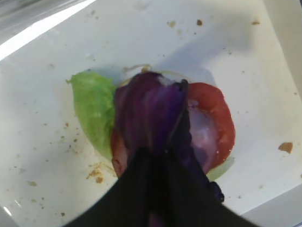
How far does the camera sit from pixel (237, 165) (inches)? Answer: 8.2
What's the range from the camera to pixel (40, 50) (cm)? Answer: 16.9
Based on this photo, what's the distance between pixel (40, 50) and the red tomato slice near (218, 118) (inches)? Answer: 4.7
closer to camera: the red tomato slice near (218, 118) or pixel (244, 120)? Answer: red tomato slice near (218, 118)
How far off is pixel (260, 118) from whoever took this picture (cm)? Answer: 19.7
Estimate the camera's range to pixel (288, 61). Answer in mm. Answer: 184
